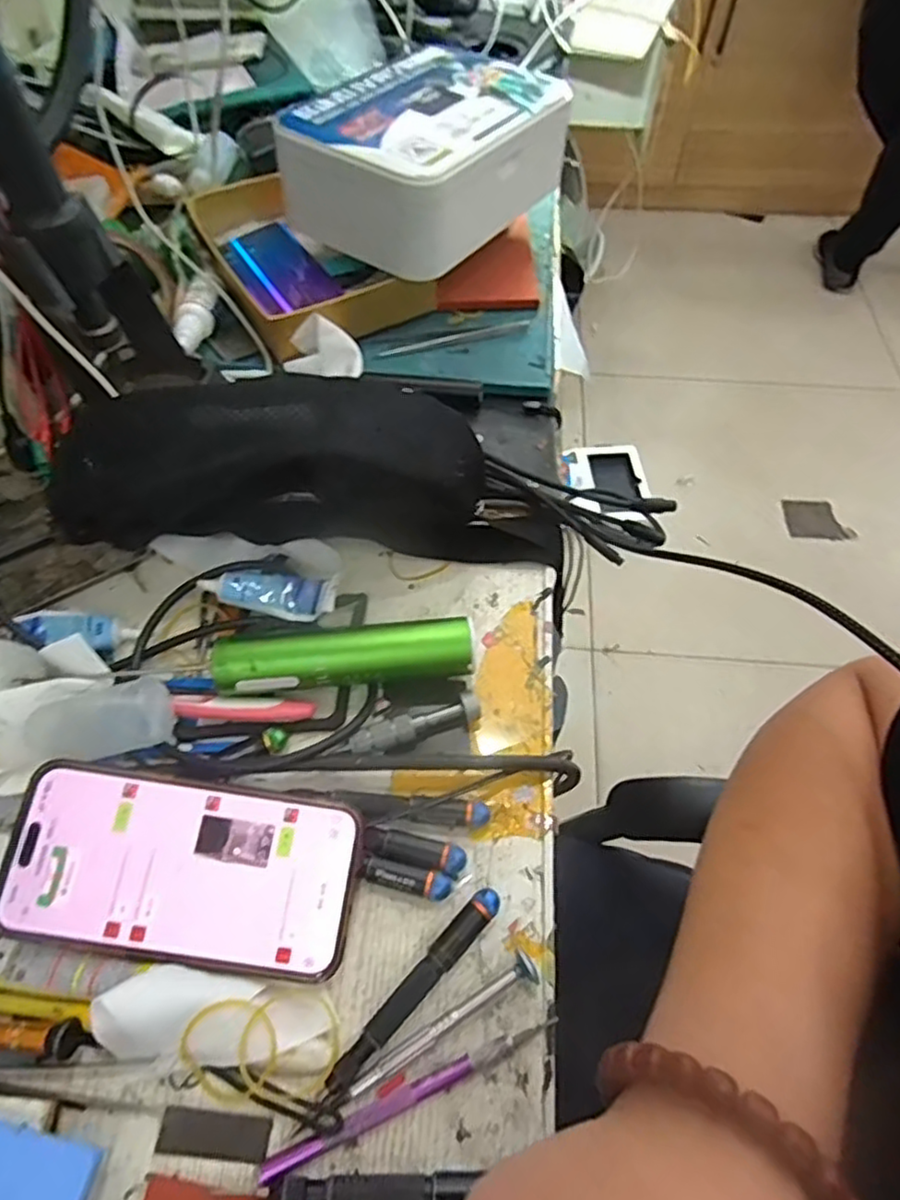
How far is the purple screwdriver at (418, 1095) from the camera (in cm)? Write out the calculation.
Edges: (259, 1175), (555, 1019)
Physical span across the line of sight ≈ 14.3 cm
Apparent span = sqrt((555 - 259)^2 + (1175 - 1019)^2) = 335 px
Focal length ≈ 670 px
Distance = focal length * physical span / apparent span = 670 * 14.3 / 335 = 28.6 cm
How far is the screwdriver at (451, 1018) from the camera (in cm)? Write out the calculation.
Edges: (341, 1104), (532, 961)
Physical span across the line of sight ≈ 10.6 cm
Apparent span = sqrt((532 - 341)^2 + (1104 - 961)^2) = 239 px
Distance = focal length * physical span / apparent span = 670 * 10.6 / 239 = 29.7 cm
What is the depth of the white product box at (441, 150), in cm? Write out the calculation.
Edges: (276, 163), (563, 163)
Physical span across the line of sight ≈ 23.6 cm
Apparent span = 563 - 276 = 287 px
Distance = focal length * physical span / apparent span = 670 * 23.6 / 287 = 55.1 cm
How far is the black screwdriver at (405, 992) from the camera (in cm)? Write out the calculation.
Edges: (496, 891), (318, 1108)
Physical span across the line of sight ≈ 12.8 cm
Apparent span = sqrt((496 - 318)^2 + (1108 - 891)^2) = 281 px
Distance = focal length * physical span / apparent span = 670 * 12.8 / 281 = 30.5 cm
